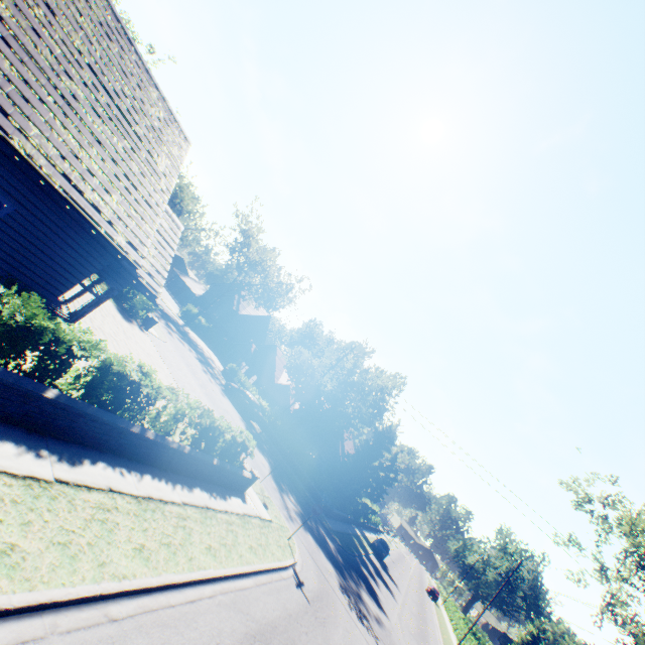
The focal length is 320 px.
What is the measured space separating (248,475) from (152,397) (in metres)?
7.14

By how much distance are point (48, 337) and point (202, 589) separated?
254 inches

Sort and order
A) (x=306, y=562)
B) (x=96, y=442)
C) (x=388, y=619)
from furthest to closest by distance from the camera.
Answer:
(x=388, y=619), (x=306, y=562), (x=96, y=442)

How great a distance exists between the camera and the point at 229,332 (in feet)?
186

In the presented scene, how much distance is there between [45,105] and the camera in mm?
6980

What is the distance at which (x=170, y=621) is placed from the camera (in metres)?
5.99

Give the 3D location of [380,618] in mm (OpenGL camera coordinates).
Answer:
(3271, -16696, -18203)

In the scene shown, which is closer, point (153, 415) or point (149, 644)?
point (149, 644)

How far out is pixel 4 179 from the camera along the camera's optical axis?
6.54 meters

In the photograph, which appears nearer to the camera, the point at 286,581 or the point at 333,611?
the point at 286,581

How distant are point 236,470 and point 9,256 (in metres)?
10.0

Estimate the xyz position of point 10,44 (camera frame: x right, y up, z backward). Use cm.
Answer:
(-623, 554, -644)

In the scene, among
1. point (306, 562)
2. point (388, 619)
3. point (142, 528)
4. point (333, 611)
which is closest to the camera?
point (142, 528)

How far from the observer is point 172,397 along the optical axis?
9.97 metres

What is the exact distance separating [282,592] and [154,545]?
19.6ft

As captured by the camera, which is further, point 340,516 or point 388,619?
point 340,516

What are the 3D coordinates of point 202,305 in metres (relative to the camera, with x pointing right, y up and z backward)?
(-22.20, 3.06, -59.44)

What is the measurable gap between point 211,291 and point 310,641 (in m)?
57.4

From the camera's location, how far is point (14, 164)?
652cm

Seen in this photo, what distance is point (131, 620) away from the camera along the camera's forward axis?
210 inches

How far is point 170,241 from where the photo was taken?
11.1 m

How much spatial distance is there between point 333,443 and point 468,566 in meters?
76.0

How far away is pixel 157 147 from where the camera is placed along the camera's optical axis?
10680 mm
